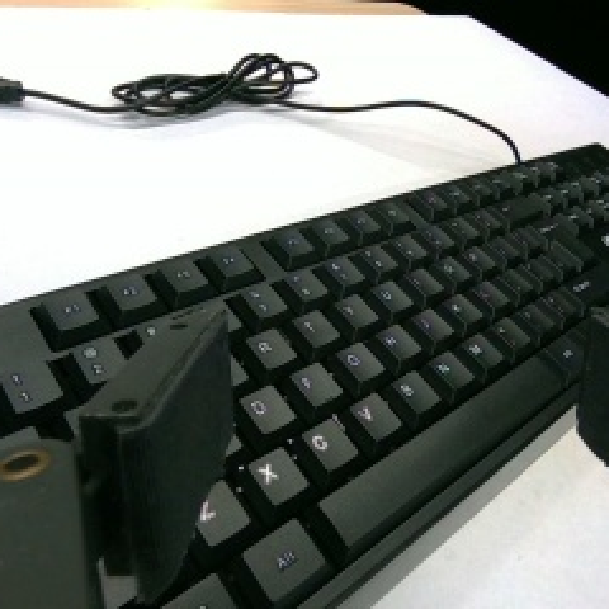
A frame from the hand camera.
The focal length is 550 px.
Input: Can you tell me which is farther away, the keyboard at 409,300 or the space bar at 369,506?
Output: The keyboard is further away.
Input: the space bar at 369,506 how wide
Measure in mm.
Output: roughly 17 millimetres
